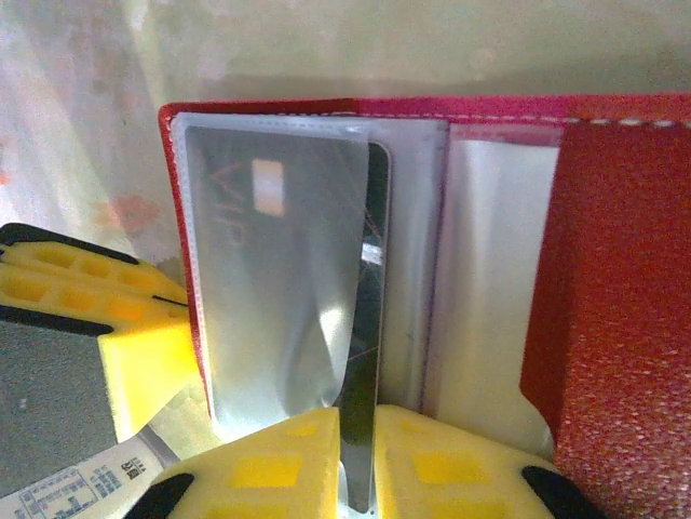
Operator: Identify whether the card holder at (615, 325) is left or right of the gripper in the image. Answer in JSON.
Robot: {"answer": "right"}
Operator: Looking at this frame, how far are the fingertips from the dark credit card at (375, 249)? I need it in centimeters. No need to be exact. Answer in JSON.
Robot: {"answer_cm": 4}
